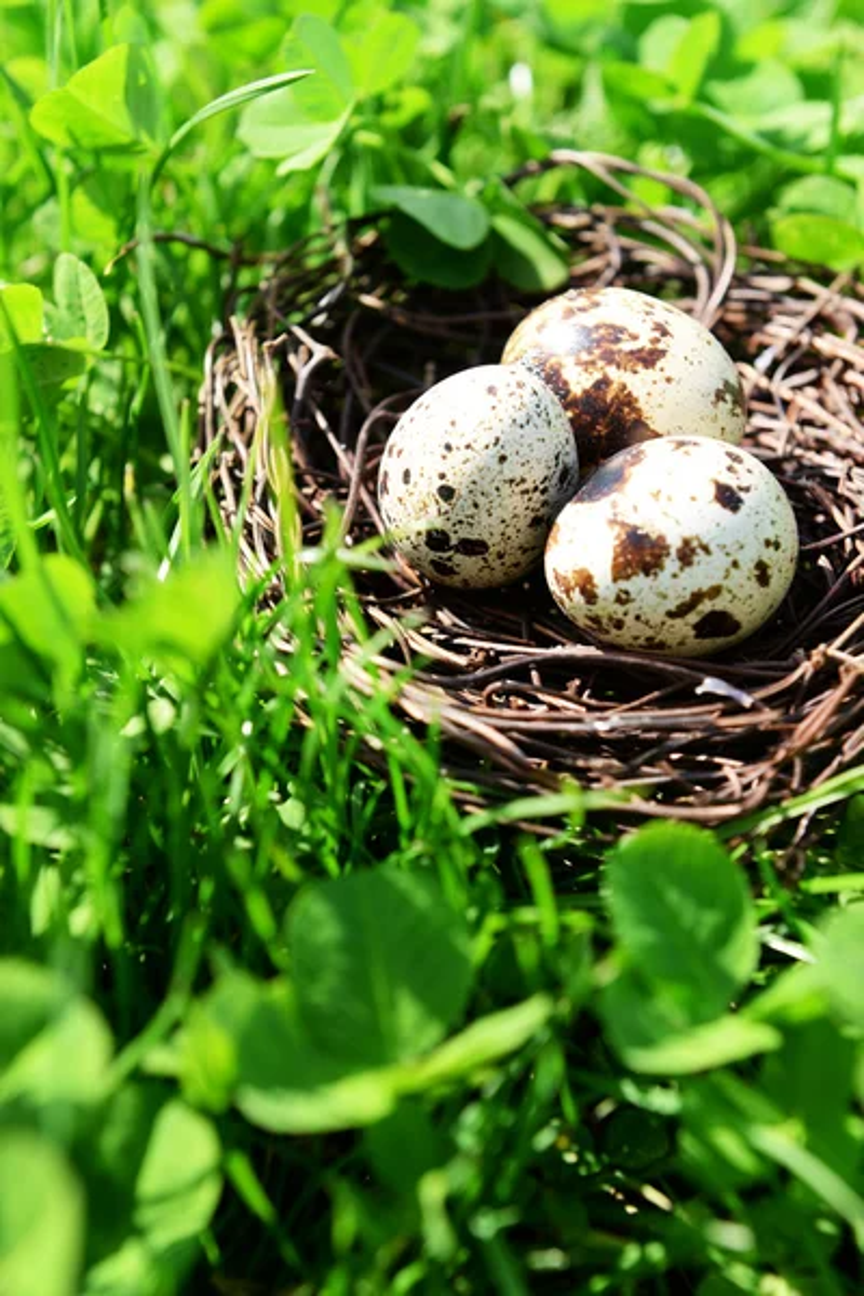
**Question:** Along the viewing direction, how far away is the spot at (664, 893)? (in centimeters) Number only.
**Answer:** 19.3

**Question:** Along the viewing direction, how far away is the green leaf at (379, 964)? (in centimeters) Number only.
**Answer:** 18.6

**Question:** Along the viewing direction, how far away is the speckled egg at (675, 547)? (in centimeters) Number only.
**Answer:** 24.0

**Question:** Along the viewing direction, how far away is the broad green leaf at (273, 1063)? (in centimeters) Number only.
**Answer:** 17.9

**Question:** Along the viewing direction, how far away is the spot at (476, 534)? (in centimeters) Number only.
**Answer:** 25.4

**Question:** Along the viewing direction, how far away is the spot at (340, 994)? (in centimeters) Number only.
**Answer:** 18.4

